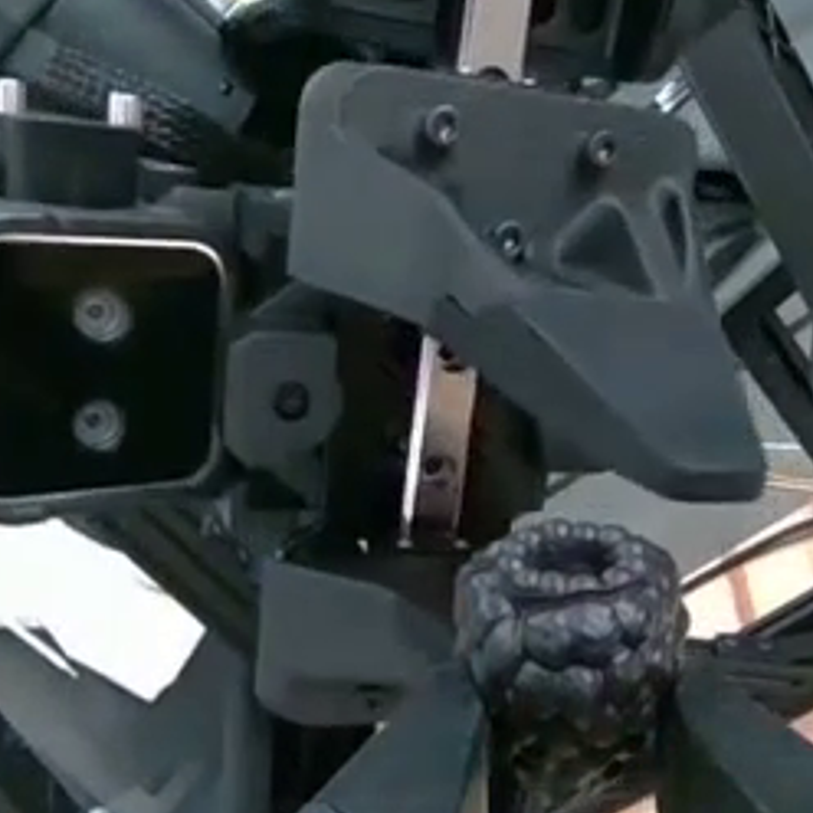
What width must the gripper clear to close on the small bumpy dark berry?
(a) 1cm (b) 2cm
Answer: b
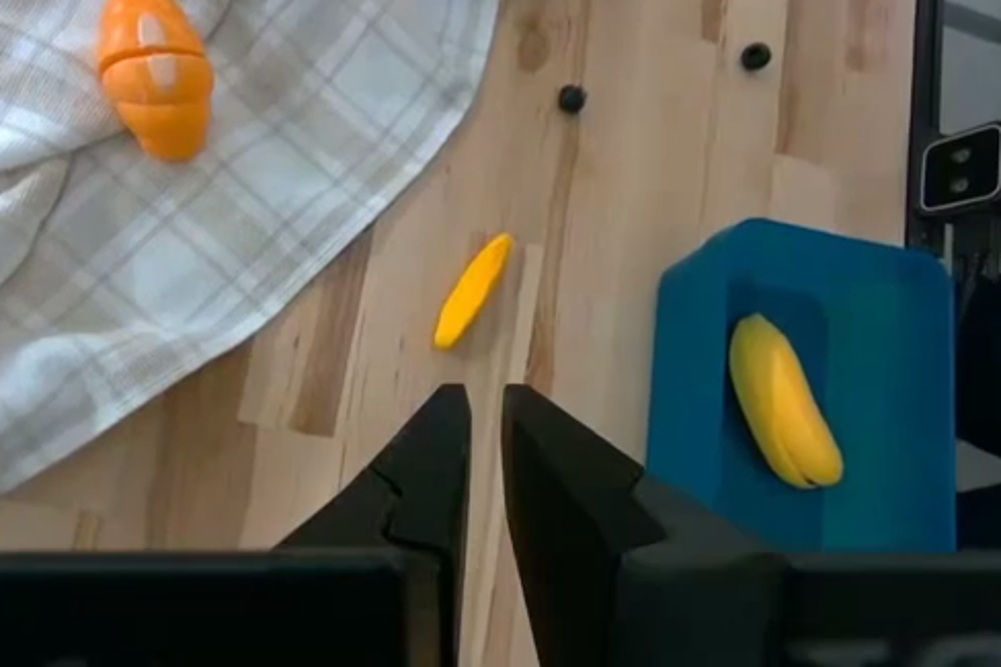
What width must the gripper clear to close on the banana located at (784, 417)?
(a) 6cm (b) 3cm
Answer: b
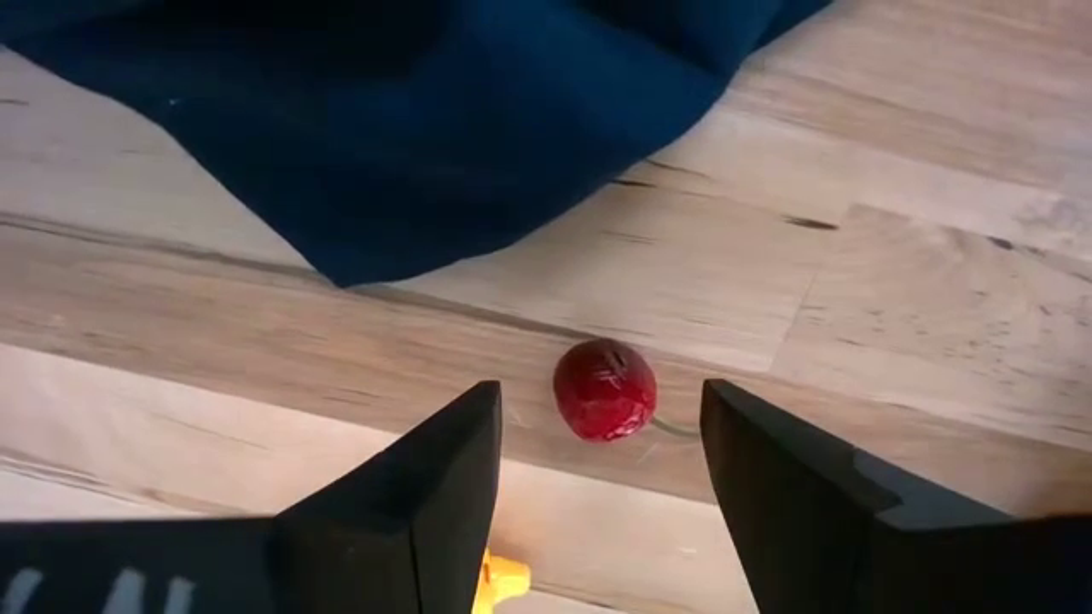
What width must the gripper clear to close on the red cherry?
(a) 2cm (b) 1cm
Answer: a
